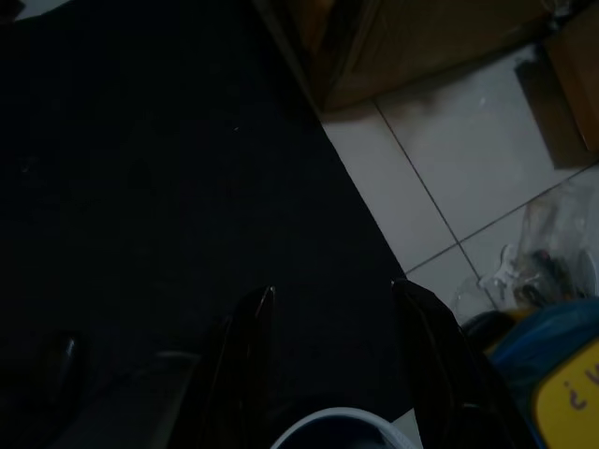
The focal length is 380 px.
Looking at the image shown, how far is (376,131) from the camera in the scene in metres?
0.54

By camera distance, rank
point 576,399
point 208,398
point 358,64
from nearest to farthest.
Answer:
point 208,398 → point 576,399 → point 358,64

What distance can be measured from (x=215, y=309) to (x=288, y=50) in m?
0.36

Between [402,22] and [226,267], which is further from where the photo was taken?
[226,267]

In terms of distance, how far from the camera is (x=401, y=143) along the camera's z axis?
1.775ft

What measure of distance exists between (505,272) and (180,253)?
426 millimetres

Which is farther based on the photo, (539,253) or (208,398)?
(539,253)

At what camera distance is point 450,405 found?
65 mm

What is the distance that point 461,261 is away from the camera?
514 mm

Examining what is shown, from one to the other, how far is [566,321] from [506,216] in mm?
227

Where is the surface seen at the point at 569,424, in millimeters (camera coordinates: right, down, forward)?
(193, 145, 265)

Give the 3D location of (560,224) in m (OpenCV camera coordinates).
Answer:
(0.348, 0.007, 0.495)

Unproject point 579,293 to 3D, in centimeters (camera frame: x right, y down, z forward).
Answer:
(34.1, 8.9, 45.1)

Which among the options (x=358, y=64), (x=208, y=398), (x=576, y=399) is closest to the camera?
(x=208, y=398)

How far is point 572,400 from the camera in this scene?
26.8 centimetres

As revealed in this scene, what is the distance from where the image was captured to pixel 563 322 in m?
0.32

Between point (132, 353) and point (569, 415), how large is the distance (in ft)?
1.40

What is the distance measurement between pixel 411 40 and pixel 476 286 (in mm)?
328

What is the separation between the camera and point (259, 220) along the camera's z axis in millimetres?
480

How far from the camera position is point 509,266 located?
50.0 centimetres

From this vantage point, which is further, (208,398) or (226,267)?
(226,267)

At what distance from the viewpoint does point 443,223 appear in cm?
52.7

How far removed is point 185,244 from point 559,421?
15.61 inches
